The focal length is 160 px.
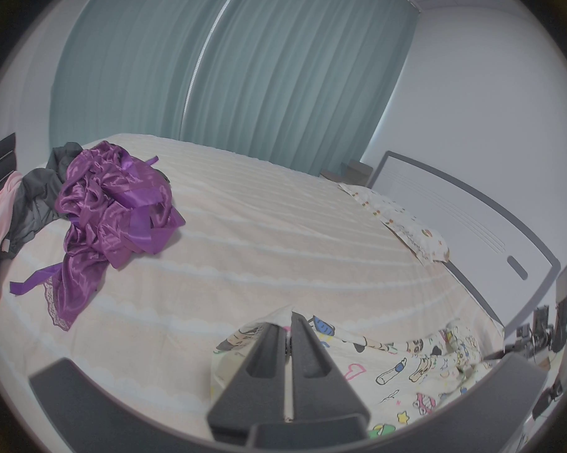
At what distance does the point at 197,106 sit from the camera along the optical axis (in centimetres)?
93.6

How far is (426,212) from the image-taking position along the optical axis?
33.27 inches

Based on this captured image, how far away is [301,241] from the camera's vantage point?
1.164 ft

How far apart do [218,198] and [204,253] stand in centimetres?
19.4

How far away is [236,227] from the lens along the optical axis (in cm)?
31.5

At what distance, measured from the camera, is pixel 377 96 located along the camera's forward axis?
1194mm

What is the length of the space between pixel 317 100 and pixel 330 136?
1.141 feet

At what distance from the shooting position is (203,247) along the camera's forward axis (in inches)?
9.42

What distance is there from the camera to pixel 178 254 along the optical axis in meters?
0.210

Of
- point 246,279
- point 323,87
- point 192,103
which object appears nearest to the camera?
point 246,279

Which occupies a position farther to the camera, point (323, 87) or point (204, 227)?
point (323, 87)

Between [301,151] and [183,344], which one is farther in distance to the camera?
[301,151]

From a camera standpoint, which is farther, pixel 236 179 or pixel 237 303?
pixel 236 179

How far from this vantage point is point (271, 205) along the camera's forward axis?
46.0 cm

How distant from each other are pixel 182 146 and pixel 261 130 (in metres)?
0.653

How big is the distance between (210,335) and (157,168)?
0.528 m

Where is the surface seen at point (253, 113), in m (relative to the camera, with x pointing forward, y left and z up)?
(1.071, 0.232, 0.865)

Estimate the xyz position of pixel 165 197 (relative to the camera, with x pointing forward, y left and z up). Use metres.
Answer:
(0.253, 0.214, 0.054)

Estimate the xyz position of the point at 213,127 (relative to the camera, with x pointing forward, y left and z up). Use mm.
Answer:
(1063, 531, 752)

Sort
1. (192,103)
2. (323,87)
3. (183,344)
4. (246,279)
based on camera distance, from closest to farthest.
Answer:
(183,344) < (246,279) < (192,103) < (323,87)

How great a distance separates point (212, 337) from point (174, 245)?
15.1cm

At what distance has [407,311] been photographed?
0.858 feet

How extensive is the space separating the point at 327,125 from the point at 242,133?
735 millimetres
